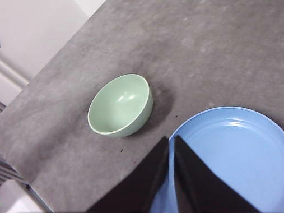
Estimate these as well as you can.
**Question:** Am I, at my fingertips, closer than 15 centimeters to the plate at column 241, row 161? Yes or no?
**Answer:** no

